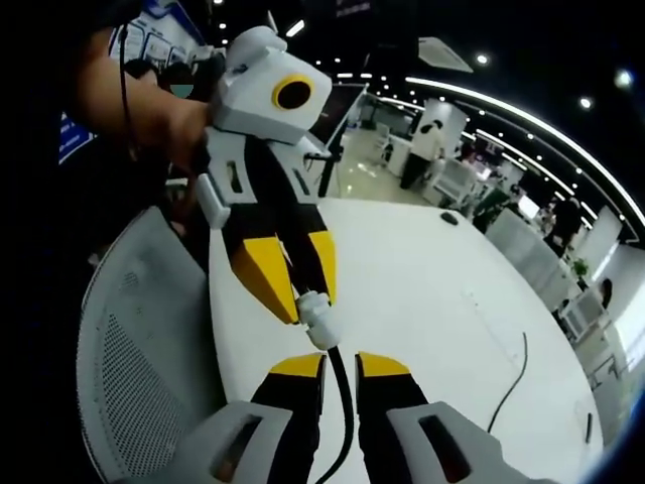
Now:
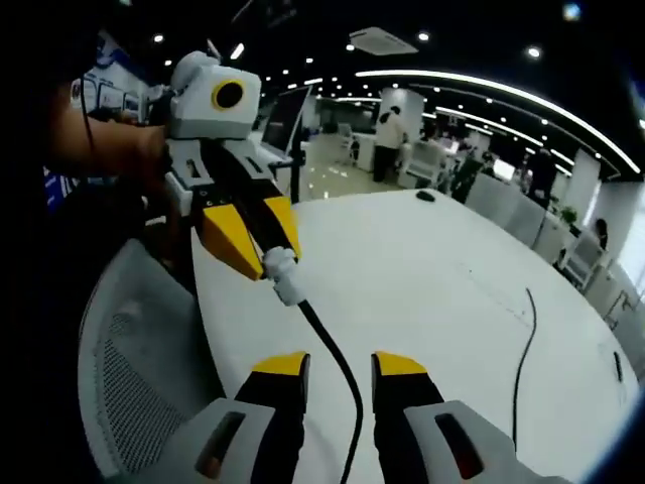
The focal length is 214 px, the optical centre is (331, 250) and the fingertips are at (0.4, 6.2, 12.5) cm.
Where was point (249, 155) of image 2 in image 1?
[297, 167]
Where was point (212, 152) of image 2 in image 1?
[257, 157]
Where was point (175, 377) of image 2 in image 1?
[176, 355]
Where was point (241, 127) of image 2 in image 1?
[295, 132]
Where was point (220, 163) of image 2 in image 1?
[264, 173]
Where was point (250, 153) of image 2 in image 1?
[298, 164]
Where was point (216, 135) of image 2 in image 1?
[265, 135]
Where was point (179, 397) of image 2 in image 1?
[179, 379]
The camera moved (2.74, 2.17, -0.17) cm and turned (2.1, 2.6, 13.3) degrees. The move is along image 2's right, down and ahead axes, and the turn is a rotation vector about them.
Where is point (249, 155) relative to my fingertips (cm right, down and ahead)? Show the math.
In image 1: (297, 167)
Lens distortion: too large to triangulate
Depth by eye: about 15.9 cm
Right of the camera: about -7.0 cm
Down from the camera: about -8.0 cm
From the fingertips = (right, down, depth) - fingertips = (-7.0, -8.0, 15.9) - (0.4, 6.2, 12.5) = (-7.4, -14.2, 3.4) cm
Is that point where the fingertips would close? no
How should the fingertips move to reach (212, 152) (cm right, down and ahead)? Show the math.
In image 1: (257, 157)
Lens distortion: too large to triangulate
Depth by eye: about 14.7 cm
Right of the camera: about -10.2 cm
Down from the camera: about -8.3 cm
From the fingertips = (right, down, depth) - fingertips = (-10.2, -8.3, 14.7) - (0.4, 6.2, 12.5) = (-10.6, -14.5, 2.2) cm
Is that point where the fingertips would close? no
